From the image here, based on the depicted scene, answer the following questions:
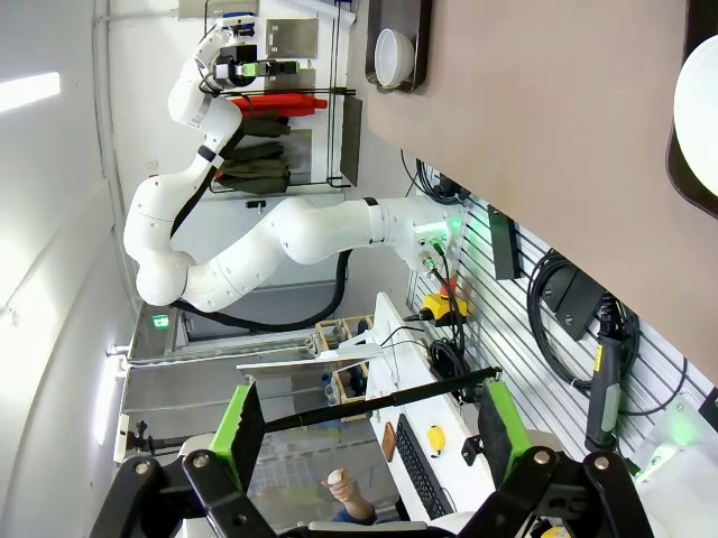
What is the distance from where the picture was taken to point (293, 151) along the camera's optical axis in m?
4.235

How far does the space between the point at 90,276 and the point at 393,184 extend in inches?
111.92

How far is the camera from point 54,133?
234.0cm

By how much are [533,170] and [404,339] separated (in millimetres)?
724

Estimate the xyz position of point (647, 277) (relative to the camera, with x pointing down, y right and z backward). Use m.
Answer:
(-0.001, 0.258, -0.309)

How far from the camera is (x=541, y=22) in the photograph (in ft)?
1.241

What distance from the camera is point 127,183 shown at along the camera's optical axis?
3.785 metres

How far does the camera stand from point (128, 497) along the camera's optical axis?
0.251 feet

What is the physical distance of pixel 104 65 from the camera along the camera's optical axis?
298.1cm

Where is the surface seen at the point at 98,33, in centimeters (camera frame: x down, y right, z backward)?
(-233.9, -253.9, -276.2)

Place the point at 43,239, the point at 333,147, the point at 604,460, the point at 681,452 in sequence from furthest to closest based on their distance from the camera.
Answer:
the point at 333,147 → the point at 43,239 → the point at 681,452 → the point at 604,460

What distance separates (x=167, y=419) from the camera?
352.8 centimetres

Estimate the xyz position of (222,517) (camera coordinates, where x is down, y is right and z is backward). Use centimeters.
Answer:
(5.3, -3.1, -7.6)

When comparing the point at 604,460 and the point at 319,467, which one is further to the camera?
the point at 319,467

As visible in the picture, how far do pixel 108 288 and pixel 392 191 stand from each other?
9.574ft

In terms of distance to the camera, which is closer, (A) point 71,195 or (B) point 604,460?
(B) point 604,460

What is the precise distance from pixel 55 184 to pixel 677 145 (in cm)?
346.1

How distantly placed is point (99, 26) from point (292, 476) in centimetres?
445.4

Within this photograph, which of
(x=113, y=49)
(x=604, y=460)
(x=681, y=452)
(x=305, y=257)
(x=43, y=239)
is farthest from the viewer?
(x=113, y=49)

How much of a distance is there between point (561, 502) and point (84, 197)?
3.929 m

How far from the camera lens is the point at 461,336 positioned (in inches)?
35.42

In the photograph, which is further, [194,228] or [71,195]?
[194,228]

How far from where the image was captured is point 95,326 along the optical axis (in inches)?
123.36
